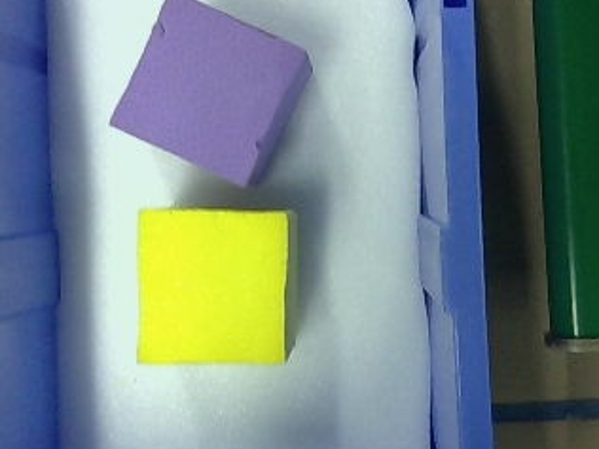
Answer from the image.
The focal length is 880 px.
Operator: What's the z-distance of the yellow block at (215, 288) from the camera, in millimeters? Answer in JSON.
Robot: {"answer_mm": 348}
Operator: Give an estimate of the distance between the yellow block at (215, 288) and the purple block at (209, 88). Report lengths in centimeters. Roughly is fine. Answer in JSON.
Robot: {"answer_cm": 8}
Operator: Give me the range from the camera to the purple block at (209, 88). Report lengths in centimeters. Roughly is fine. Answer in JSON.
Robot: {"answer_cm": 35}
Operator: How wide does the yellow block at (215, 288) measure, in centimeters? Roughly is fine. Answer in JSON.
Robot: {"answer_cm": 6}
